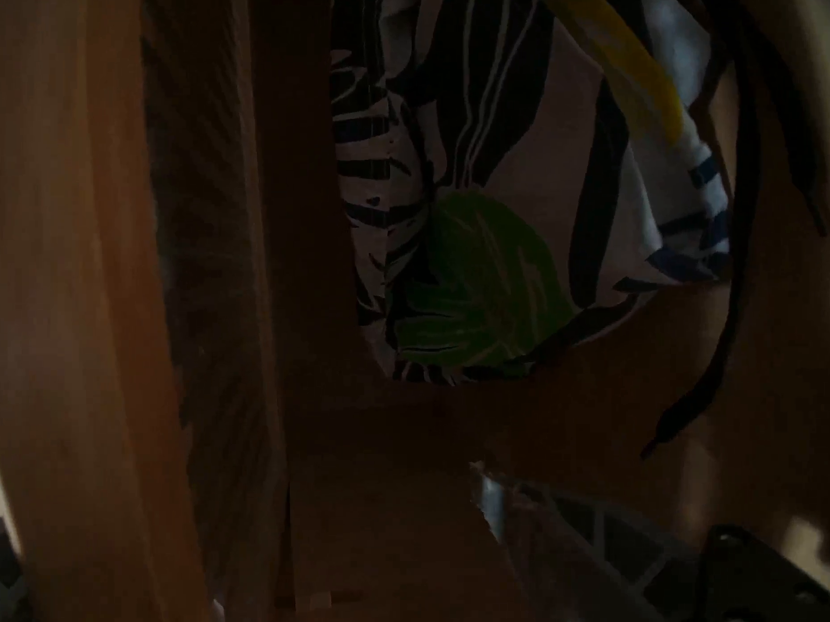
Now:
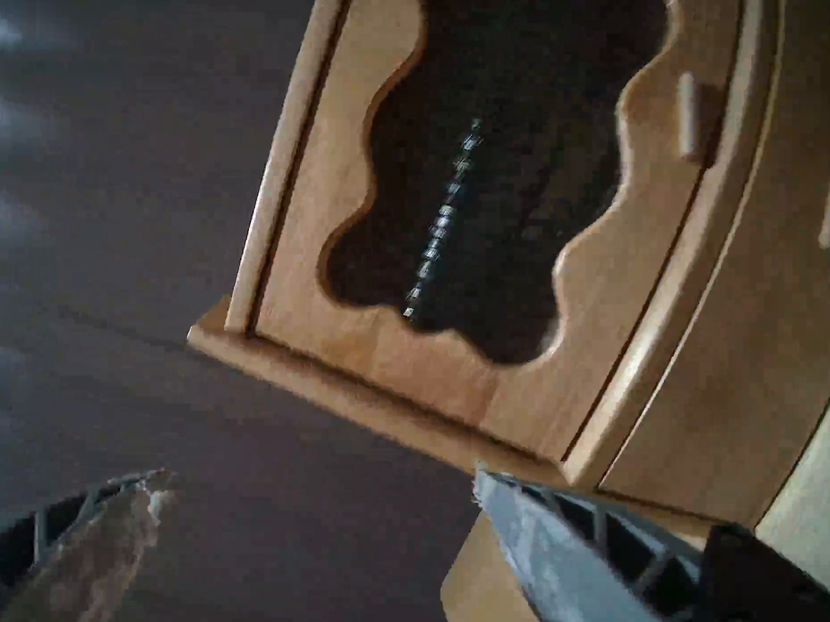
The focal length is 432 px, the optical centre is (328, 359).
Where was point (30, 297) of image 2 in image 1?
out of view
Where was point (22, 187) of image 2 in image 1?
out of view
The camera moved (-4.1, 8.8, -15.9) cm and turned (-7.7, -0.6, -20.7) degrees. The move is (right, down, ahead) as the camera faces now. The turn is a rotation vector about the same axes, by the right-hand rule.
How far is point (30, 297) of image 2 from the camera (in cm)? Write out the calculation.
Same point in image 1: out of view, so can't triangulate
Depth ≈ 103.7 cm
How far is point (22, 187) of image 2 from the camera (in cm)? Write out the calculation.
Same point in image 1: out of view, so can't triangulate
Depth ≈ 98.2 cm
